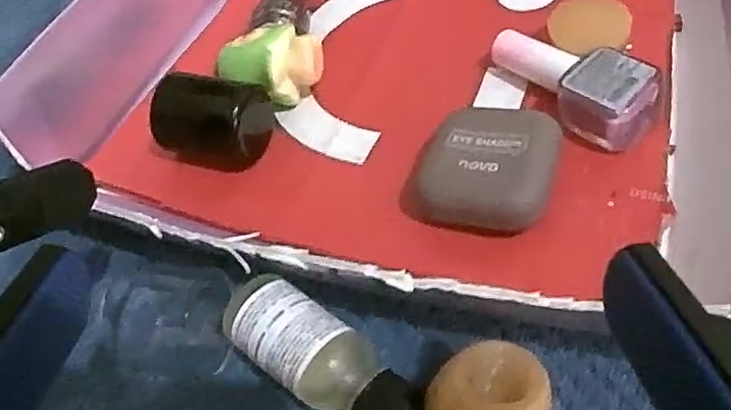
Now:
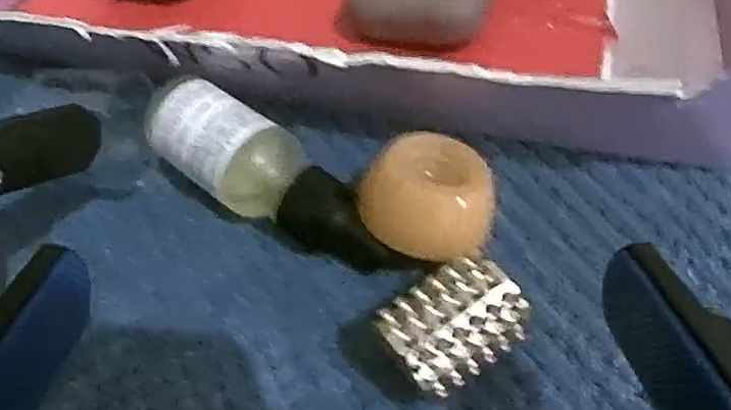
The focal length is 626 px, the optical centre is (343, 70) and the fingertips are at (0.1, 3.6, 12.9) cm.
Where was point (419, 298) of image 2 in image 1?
out of view
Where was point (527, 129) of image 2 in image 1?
[586, 327]
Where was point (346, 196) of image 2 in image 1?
[415, 398]
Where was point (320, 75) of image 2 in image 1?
[388, 288]
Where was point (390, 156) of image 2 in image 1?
[455, 365]
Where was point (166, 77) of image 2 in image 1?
[243, 278]
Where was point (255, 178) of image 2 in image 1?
[330, 381]
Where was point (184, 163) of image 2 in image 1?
[262, 363]
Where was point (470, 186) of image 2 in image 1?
[528, 398]
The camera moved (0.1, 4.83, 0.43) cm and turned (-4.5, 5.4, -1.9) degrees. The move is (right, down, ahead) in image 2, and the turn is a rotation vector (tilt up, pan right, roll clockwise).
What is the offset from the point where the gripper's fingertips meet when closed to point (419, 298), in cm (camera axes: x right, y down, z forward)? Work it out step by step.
In image 1: out of view, so can't triangulate
Estimated depth ≈ 13.2 cm
Right of the camera ≈ 1.7 cm
Down from the camera ≈ 5.1 cm
From the fingertips = (right, down, depth) - fingertips = (1.7, 5.1, 13.2) - (0.1, 3.6, 12.9) = (1.6, 1.5, 0.3) cm
Between the fingers? maybe
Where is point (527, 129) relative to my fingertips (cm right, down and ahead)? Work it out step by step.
In image 1: (586, 327)
Lens distortion: too large to triangulate
Estimated depth ≈ 17.0 cm
Right of the camera ≈ 5.2 cm
Down from the camera ≈ 1.7 cm
From the fingertips = (right, down, depth) - fingertips = (5.2, 1.7, 17.0) - (0.1, 3.6, 12.9) = (5.1, -1.9, 4.1) cm
Between the fingers? no
